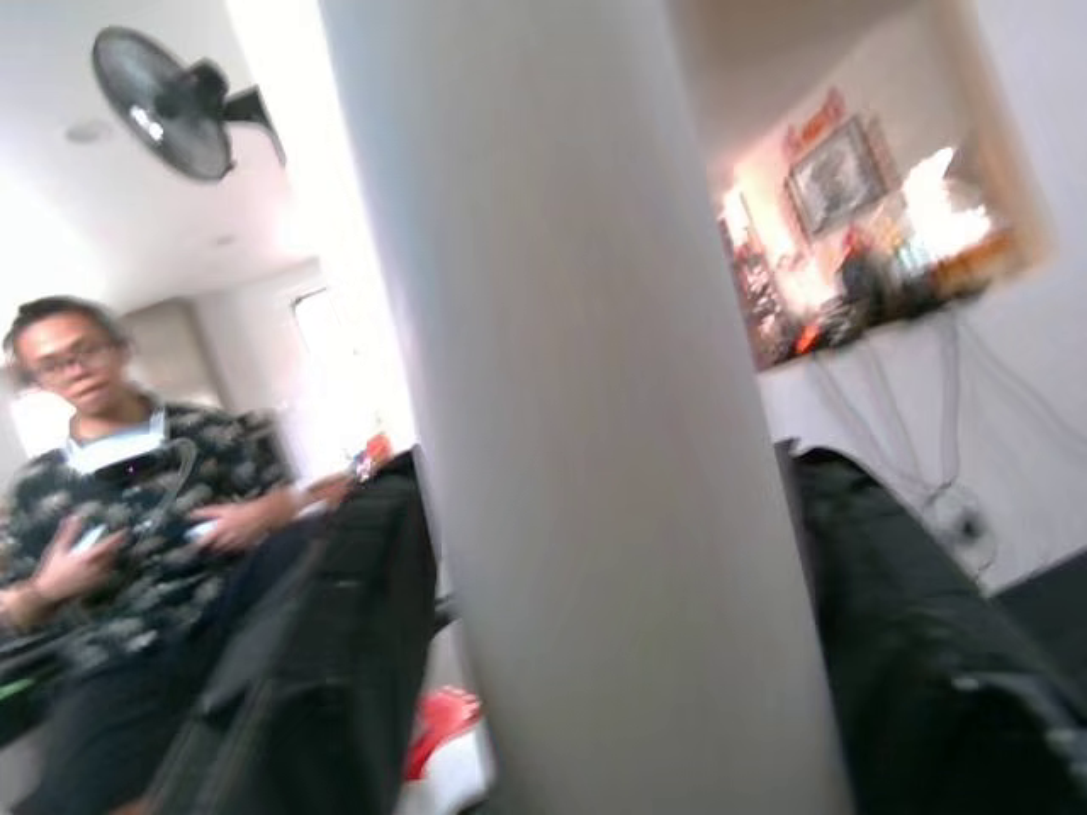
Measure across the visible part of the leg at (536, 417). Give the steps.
Physical size ≈ 3.2 cm
Edge pixels: (421, 443), (751, 371)
Size in pixels = √((751 − 421)² + (443 − 371)²) = 338 px
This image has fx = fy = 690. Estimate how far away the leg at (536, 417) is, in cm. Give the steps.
Distance from the camera = focal length × physical size / size in pixels = 690 × 3.2 / 338 = 6.5 cm
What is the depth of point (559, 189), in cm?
6.3
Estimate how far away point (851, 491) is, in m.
0.07
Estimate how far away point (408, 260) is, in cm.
6.6
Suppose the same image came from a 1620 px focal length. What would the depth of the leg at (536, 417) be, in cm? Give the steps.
Distance from the camera = focal length × physical size / size in pixels = 1620 × 3.2 / 338 = 15.3 cm
